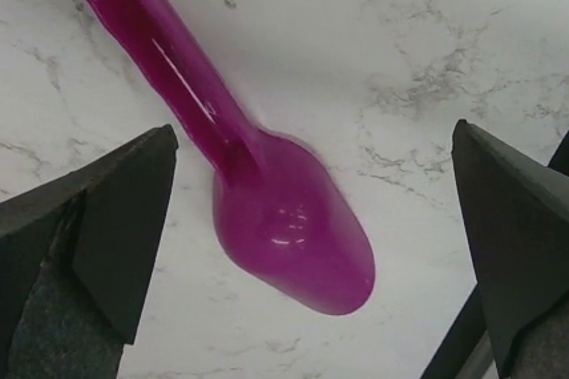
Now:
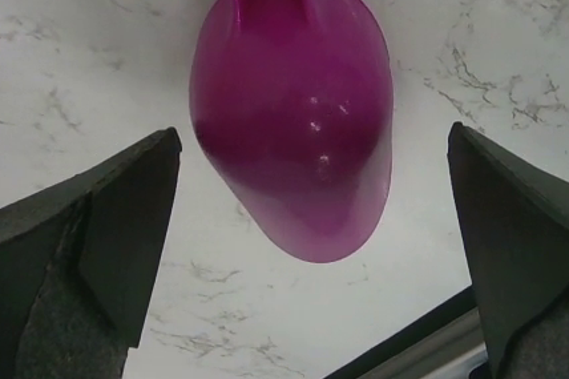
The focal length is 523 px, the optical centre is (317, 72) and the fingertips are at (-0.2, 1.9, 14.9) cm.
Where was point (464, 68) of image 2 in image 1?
[378, 156]
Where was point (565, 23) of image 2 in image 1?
[424, 110]
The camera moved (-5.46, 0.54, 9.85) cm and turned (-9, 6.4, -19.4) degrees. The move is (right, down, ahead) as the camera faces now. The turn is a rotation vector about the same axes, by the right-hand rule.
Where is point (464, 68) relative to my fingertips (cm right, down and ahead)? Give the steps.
Match in image 1: (378, 156)
Lens distortion: small
With the camera's turn undone = (378, 156) rotated by (9, -6.4, 19.4) degrees = (303, 80)
Shift in x = 303 - 464 = -161 px
Pixels from centre = 303 - 317 = -14 px
Depth = (focal length * move right - pixels from centre * move ahead) / shift = (523 * (-5.46) - (-14) * 9.85) / (-161) = (-2855.58 - (-137.9)) / (-161) = -2717.68 / (-161) = 16.9 cm
Right of the camera = (x - centre x) * depth / focal length = (464 - 317) * 16.9 / 523 = 4.8 cm
Down from the camera = (y - centre y) * depth / focal length = (68 - 72) * 16.9 / 523 = -0.1 cm
Offset = (right, down, depth) - fingertips = (4.8, -0.1, 16.9) - (-0.2, 1.9, 14.9) = (5.0, -2.0, 2.0) cm
Is that point where the fingertips would close? no
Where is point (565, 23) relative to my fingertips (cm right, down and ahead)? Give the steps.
Match in image 1: (424, 110)
Lens distortion: small
With the camera's turn undone = (424, 110) rotated by (9, -6.4, 19.4) degrees = (360, 52)
Shift in x = 360 - 565 = -205 px
Pixels from centre = 360 - 317 = 43 px
Depth = (focal length * move right - pixels from centre * move ahead) / shift = (523 * (-5.46) - 43 * 9.85) / (-205) = (-2855.58 - 423.55) / (-205) = -3279.13 / (-205) = 16.0 cm
Right of the camera = (x - centre x) * depth / focal length = (565 - 317) * 16.0 / 523 = 7.6 cm
Down from the camera = (y - centre y) * depth / focal length = (23 - 72) * 16.0 / 523 = -1.5 cm
Offset = (right, down, depth) - fingertips = (7.6, -1.5, 16.0) - (-0.2, 1.9, 14.9) = (7.8, -3.4, 1.1) cm
Is that point where the fingertips would close? no
